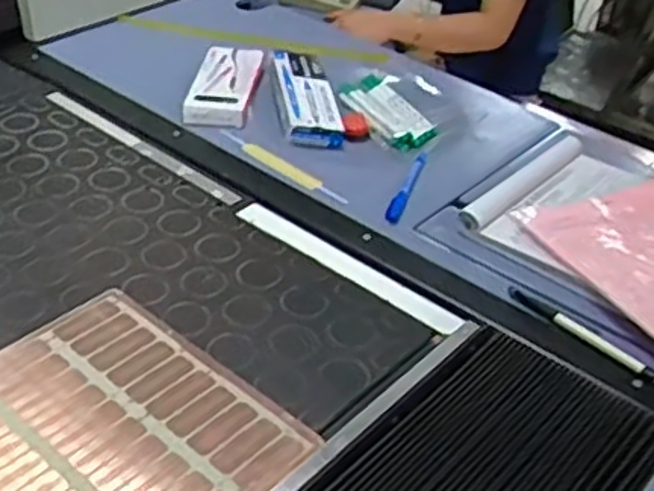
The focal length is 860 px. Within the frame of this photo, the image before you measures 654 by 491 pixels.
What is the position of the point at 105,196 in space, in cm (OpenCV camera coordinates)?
(-23.2, -5.1, 88.8)

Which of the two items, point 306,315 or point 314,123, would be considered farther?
point 314,123

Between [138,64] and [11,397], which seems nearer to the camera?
[11,397]

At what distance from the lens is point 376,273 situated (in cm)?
80.2

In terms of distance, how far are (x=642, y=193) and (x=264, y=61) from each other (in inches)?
19.76

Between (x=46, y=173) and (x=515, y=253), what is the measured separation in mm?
493

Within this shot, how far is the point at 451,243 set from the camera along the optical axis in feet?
2.800

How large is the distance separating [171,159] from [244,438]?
0.409 metres

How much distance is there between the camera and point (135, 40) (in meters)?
1.189

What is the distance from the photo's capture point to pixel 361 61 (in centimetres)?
116.5

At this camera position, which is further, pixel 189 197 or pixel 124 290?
pixel 189 197

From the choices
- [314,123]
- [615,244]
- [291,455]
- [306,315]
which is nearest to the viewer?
[291,455]

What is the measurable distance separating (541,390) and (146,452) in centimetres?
31.9

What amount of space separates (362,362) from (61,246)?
0.325 m

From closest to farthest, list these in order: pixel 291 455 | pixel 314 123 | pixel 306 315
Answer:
pixel 291 455
pixel 306 315
pixel 314 123

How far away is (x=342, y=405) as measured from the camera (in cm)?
66.8

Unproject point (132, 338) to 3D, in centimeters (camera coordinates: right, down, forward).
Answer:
(-16.4, 7.9, 71.9)

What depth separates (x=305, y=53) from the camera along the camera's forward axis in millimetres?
1167

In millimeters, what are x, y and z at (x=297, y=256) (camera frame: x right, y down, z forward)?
(-28, 11, 820)

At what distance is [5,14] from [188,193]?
0.462 m

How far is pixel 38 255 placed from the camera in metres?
0.806

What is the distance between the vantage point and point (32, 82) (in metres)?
1.077

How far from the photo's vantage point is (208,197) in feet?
2.939
